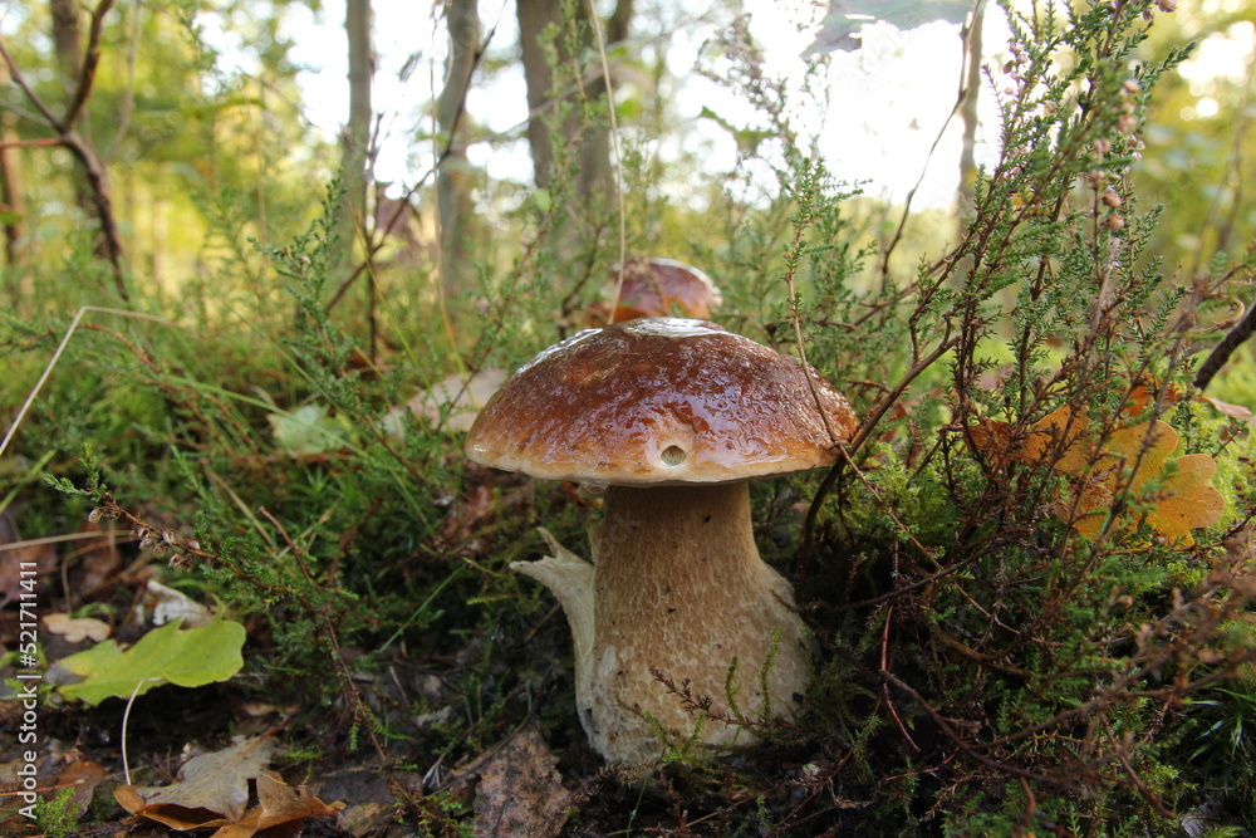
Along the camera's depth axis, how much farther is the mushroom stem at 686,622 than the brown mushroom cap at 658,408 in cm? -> 4.6
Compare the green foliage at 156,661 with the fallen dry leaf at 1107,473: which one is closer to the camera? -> fallen dry leaf
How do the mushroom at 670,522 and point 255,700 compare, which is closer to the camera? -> mushroom at 670,522
